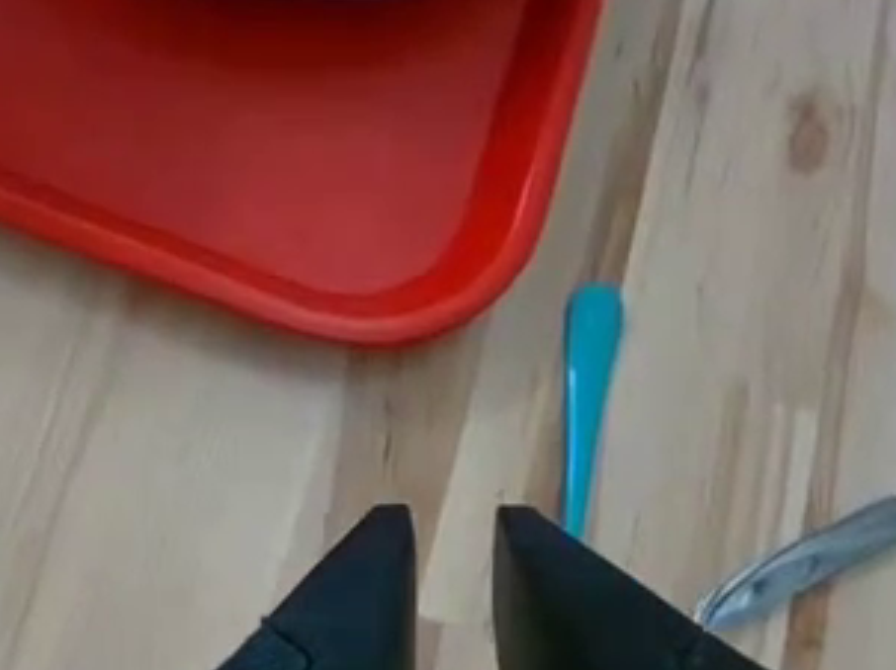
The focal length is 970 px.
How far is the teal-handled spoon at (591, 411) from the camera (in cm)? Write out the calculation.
True span ≈ 7.9 cm
Opposite edges: (590, 514), (594, 286)
Span in the image = √((594 − 590)² + (514 − 286)²) = 228 px
Depth = focal length × true span / span in the image = 970 × 7.9 / 228 = 33.6 cm
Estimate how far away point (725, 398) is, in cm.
34.3
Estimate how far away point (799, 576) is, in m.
0.33
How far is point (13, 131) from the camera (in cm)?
29.0
